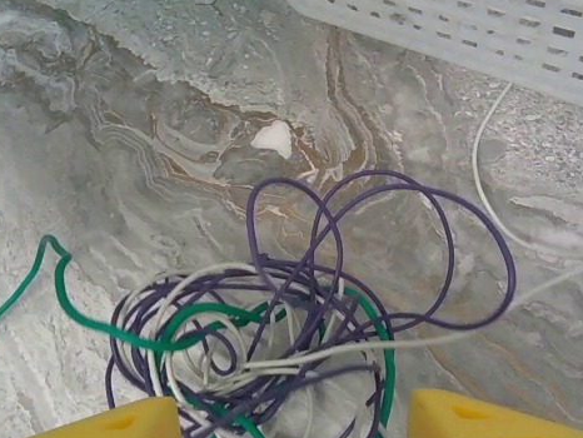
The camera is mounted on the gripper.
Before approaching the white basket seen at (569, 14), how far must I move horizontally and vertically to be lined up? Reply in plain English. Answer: Move 81 millimeters right and 69 millimeters up.
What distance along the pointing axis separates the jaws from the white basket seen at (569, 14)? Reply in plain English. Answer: Still 83 millimeters.
